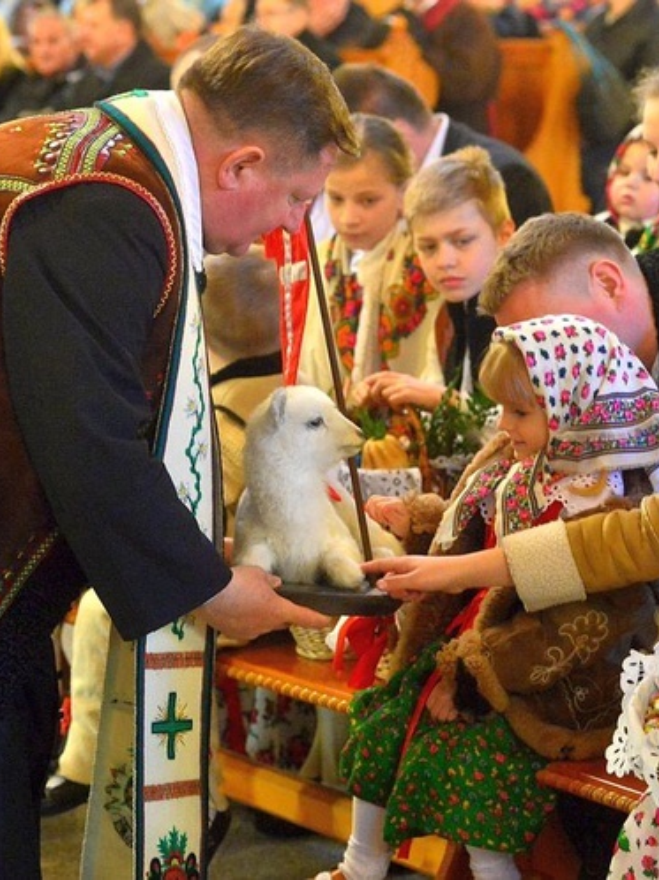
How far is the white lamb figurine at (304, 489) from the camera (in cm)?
313.7
